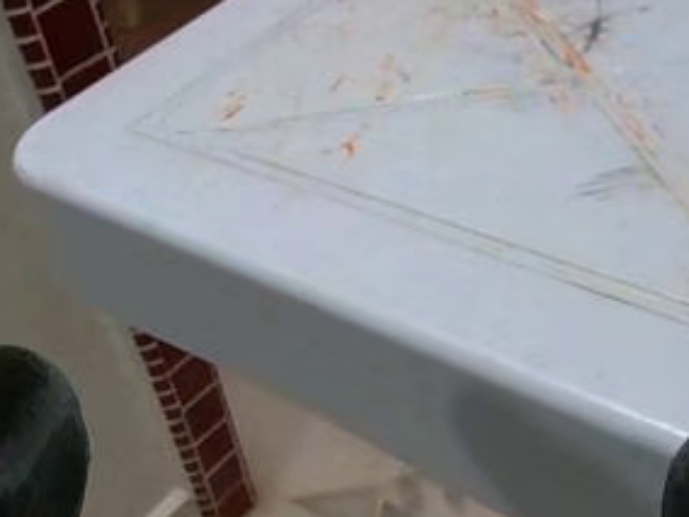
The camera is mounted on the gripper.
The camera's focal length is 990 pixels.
Would you say pixel (386, 20) lies more than 0.2 metres from where the camera is?
Options: Yes | No
=> Yes
Which object has the greater depth, pixel (668, 59) or pixel (105, 365)?
Options: pixel (668, 59) | pixel (105, 365)
=> pixel (105, 365)
From where the camera sits, does pixel (105, 375) lie nearer than pixel (554, 498)?
Options: Yes | No
=> No
Which lies at the greater depth: pixel (644, 71) or pixel (685, 360)?
Options: pixel (685, 360) | pixel (644, 71)
=> pixel (644, 71)
Tell me the distance between pixel (105, 365) and pixel (105, 375). [m] Round it.
=> 0.01 metres
